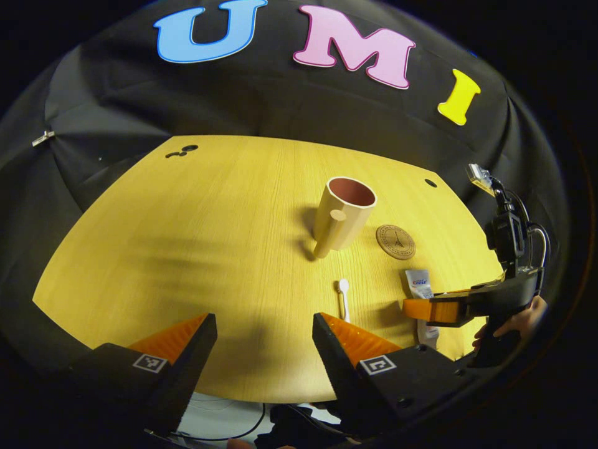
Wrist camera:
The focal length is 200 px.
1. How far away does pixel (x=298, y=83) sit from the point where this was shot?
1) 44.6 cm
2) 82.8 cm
1
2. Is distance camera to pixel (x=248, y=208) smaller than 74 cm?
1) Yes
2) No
1
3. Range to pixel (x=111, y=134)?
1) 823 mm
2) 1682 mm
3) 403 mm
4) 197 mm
3
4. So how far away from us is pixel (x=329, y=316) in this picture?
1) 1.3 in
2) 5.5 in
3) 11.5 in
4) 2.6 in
2
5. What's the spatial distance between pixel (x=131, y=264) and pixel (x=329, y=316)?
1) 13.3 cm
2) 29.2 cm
2
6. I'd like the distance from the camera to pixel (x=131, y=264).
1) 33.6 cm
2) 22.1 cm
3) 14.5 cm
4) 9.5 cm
2
